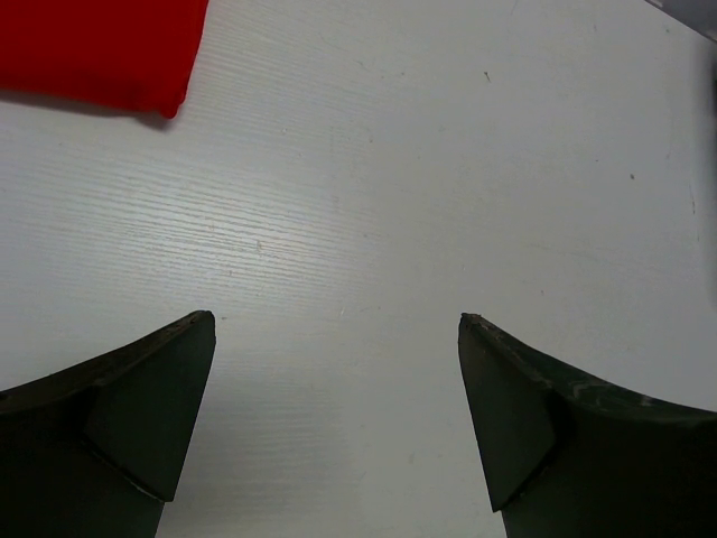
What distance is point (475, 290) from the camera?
0.36 metres

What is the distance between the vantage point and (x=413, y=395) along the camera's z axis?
0.33m

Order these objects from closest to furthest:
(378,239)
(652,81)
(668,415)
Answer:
(668,415), (378,239), (652,81)

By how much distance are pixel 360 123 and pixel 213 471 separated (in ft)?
0.85

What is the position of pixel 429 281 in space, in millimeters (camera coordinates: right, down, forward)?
(62, 7, 345)

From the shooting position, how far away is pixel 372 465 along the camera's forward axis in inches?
12.25

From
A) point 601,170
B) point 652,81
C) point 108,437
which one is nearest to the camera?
point 108,437

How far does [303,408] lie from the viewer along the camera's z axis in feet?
0.96

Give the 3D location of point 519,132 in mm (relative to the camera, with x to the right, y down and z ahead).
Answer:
(155, -129, 401)

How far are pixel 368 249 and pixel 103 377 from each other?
0.814 feet

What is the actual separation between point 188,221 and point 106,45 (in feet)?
0.34

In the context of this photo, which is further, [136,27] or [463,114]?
[463,114]

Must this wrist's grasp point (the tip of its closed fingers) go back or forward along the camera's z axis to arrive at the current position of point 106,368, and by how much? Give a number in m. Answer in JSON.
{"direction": "back", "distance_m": 0.056}

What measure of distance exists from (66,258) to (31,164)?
0.182 feet

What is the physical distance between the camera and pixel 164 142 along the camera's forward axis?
273 millimetres

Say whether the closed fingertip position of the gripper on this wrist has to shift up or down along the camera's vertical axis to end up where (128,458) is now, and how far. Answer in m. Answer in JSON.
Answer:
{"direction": "down", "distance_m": 0.023}

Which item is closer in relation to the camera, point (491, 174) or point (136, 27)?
point (136, 27)

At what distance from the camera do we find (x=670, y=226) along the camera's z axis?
1.588ft

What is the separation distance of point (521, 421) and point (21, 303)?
10.13 inches

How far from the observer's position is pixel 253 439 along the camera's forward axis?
0.915 ft

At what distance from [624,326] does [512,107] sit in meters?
0.24

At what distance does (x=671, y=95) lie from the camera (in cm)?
50.9

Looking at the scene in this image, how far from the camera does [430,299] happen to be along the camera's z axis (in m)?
0.34

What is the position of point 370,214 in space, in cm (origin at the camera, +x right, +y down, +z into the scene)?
(1.5, -4.4, 32.9)

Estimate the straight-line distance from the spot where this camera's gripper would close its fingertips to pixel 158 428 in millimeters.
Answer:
63

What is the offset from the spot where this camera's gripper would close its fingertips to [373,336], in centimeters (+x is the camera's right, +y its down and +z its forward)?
(2.2, 2.9, 17.1)

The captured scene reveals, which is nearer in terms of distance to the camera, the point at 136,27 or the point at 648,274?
the point at 136,27
